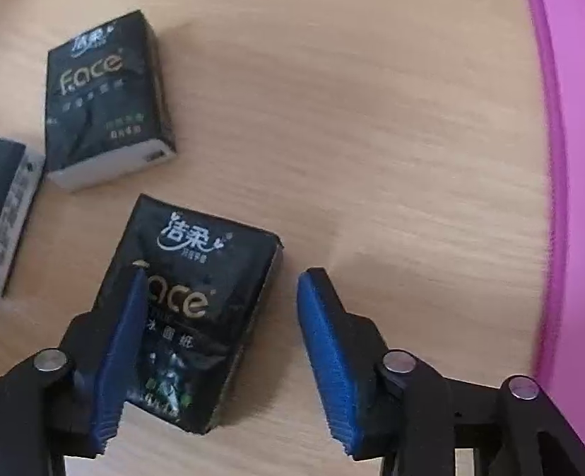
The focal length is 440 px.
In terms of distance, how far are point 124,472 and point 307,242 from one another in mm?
102

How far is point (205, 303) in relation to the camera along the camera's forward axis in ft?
0.387

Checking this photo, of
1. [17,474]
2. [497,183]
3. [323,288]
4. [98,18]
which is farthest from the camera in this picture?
[98,18]

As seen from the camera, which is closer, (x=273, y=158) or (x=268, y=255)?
(x=268, y=255)

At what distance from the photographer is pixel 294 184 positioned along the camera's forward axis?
0.478ft

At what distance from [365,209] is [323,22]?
0.078 metres

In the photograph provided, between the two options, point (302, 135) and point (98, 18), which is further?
point (98, 18)

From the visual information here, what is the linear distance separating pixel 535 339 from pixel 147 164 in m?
0.148

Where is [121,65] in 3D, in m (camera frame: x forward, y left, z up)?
(0.141, 0.062, 0.062)

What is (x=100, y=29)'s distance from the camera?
0.481ft

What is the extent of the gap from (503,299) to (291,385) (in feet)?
0.237

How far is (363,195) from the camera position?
0.468ft

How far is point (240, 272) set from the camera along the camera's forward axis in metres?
0.119

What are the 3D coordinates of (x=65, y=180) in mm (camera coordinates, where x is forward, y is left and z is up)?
(143, 83, 19)

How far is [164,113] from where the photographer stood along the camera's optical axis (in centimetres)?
14.9

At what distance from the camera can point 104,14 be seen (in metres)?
0.174

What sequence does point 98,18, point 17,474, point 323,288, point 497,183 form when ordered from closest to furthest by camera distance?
1. point 17,474
2. point 323,288
3. point 497,183
4. point 98,18

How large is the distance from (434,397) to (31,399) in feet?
0.236

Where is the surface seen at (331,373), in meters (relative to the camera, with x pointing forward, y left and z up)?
(0.091, -0.009, -0.029)

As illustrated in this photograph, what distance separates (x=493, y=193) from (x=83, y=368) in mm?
131

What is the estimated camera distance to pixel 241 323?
4.60 inches

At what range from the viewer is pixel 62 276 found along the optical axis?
0.147 m
